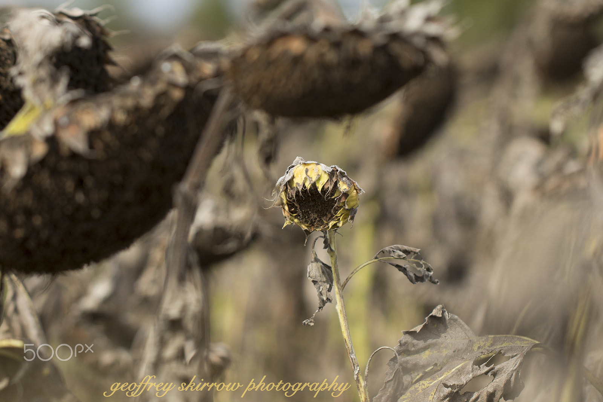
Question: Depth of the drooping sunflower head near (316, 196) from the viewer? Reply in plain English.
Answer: 492 mm from the camera.

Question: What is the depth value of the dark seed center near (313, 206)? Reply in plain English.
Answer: About 491 mm.

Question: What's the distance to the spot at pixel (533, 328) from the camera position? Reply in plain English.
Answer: The depth is 516 mm.

